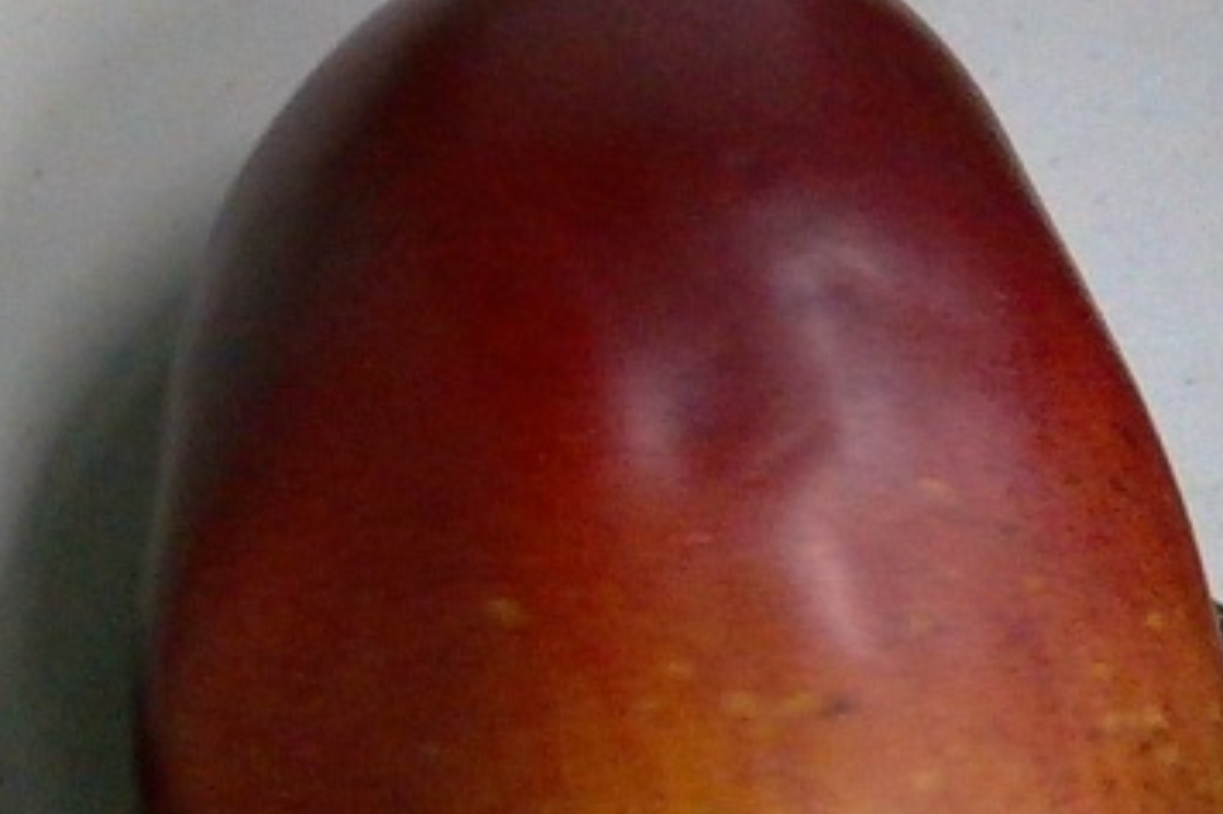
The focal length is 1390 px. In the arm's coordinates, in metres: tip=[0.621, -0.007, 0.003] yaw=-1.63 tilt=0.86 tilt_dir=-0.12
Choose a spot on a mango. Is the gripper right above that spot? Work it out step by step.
Mango: pixel (688, 544)
Where the gripper would land: (529, 611)
Error right in the picture ≈ 0.002 m
Error up in the picture ≈ -0.002 m
Picture right, in the arm's axes = (cos(yaw), sin(yaw)) = (cos(-1.63), sin(-1.63)) = (-0.059, -0.998)
Picture up, in the arm's axes = (-sin(yaw), cos(yaw)) = (0.998, -0.059)
Move = error right × picture right + error up × picture up = 0.002 × (-0.059, -0.998) + (-0.002) × (0.998, -0.059) = (-0.002, -0.002) m
Target = tip + move = (0.621, -0.007) + (-0.002, -0.002) = (0.619, -0.009) m
Distance to move = √((-0.002)² + (-0.002)²) = 0.003 m
Lined up (within 0.02 m)? 0.003 < 0.02, so yes
